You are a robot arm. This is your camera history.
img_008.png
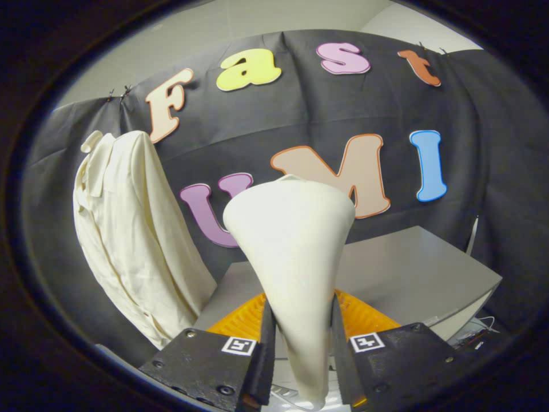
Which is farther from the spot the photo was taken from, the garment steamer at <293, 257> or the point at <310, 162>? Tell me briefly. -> Looks like the point at <310, 162>.
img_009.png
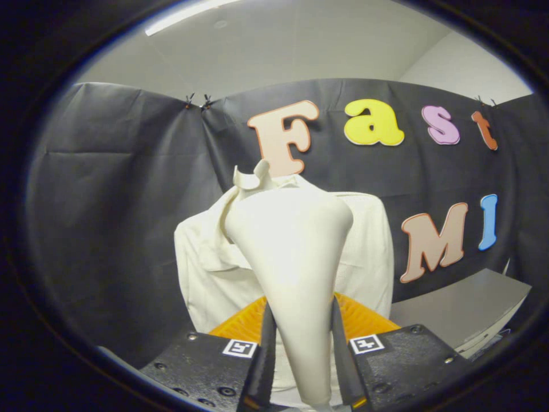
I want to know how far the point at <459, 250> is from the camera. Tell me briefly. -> Approximately 46.1 cm.
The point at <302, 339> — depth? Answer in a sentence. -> The camera is 8.6 cm from the point at <302, 339>.
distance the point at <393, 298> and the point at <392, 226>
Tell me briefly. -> 37.3 cm
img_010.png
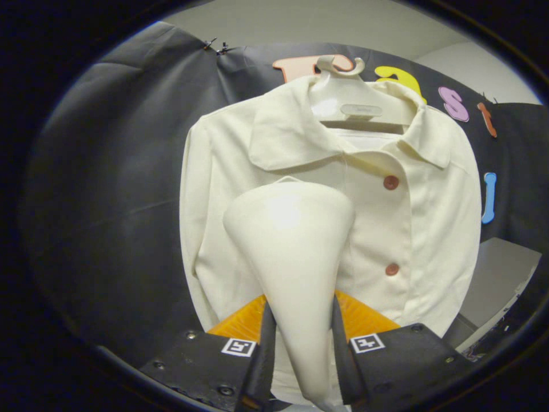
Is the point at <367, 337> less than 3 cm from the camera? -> Nope
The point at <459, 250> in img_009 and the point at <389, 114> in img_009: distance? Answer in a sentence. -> That's roughly 74.8 cm.
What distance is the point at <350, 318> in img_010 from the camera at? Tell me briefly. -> Looks like 8.2 cm.
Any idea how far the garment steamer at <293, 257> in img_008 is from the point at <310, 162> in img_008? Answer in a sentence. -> The distance is about 49.2 cm.
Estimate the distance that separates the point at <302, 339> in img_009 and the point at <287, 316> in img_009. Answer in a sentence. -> That's roughly 2.2 cm.
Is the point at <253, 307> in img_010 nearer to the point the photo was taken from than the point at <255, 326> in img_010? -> Nope
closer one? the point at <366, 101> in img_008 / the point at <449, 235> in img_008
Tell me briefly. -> Closer: the point at <366, 101> in img_008
